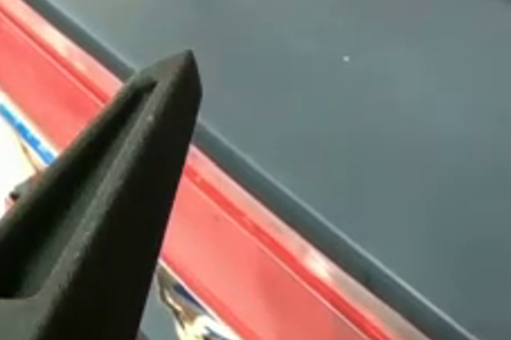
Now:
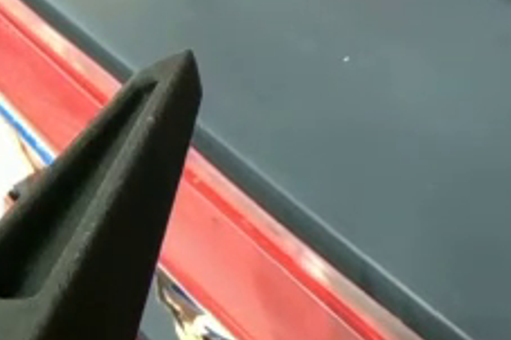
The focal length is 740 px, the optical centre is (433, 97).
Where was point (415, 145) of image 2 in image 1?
[415, 143]
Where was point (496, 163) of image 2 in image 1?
[495, 161]
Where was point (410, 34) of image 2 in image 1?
[410, 34]
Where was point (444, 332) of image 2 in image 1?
[444, 327]
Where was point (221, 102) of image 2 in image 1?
[223, 103]
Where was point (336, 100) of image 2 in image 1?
[336, 99]
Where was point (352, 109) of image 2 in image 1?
[352, 108]
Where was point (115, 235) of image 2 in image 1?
on the gripper
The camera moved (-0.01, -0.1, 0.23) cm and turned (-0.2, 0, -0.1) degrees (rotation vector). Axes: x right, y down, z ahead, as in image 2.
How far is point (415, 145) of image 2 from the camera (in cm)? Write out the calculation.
Same point in image 1: (415, 143)
Lens distortion: small
Without the rotation = (415, 143) rotated by (0.2, 0, 0.1) degrees = (415, 140)
Shift in y = 140 - 145 = -5 px, too small to triangulate
Depth by eye ≈ 21.4 cm
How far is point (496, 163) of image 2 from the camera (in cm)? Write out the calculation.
Same point in image 1: (495, 161)
Lens distortion: small
Without the rotation = (495, 161) rotated by (0.2, 0, 0.1) degrees = (495, 159)
Shift in y = 159 - 163 = -4 px, too small to triangulate
Depth by eye ≈ 21.0 cm
